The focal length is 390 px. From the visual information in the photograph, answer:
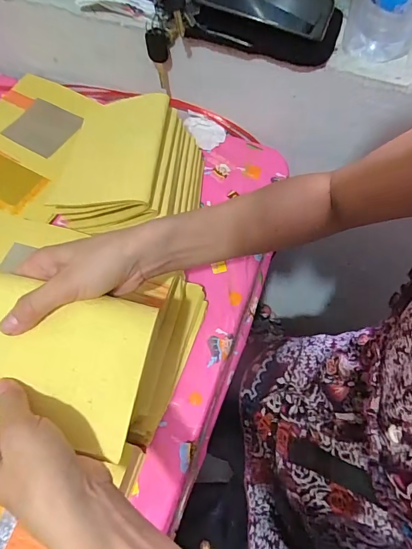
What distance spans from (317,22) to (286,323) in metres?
0.754

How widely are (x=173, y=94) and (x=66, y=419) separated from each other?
0.479 meters

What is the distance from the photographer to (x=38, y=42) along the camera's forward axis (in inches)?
23.33

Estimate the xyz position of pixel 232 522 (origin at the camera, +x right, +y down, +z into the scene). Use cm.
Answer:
(3.3, 31.9, 52.5)

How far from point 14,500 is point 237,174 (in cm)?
44.8

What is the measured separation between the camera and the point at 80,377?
28.4 cm

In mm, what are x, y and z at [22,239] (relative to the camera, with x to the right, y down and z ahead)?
(-206, -41, 426)

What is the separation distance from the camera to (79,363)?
28.8cm

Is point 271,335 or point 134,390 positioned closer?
point 134,390

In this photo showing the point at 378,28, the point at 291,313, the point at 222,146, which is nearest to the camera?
the point at 378,28

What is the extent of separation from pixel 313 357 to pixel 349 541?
0.207m

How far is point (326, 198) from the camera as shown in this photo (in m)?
0.382

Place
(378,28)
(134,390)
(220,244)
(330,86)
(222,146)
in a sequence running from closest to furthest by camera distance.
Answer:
1. (134,390)
2. (220,244)
3. (378,28)
4. (330,86)
5. (222,146)

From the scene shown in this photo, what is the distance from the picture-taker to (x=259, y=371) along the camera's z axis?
58.6 cm

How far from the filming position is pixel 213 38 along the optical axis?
0.468 m

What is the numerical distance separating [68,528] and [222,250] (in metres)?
0.229

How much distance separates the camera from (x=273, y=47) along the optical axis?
0.453 metres

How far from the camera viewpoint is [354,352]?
488mm

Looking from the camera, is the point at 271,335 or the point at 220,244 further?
the point at 271,335

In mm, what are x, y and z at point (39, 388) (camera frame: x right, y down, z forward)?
(-121, 82, 284)

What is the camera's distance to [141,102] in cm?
46.2

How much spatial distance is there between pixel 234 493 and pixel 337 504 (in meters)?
0.187

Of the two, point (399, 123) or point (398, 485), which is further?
point (399, 123)
